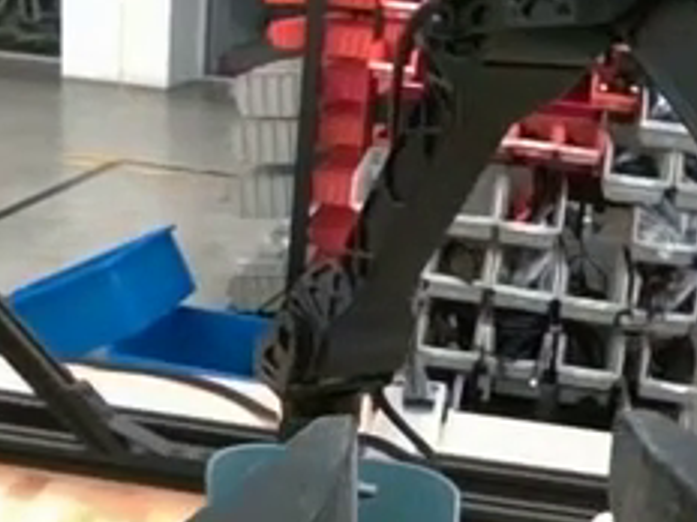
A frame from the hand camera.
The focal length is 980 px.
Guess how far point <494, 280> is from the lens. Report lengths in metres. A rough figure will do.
About 2.36 m
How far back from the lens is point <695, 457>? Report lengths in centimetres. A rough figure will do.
About 9 cm
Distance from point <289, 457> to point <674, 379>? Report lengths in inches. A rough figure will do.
About 103 in
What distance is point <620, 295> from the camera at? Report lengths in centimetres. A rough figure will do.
About 241 cm
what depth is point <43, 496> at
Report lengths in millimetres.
About 654 mm
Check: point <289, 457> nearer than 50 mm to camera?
Nope
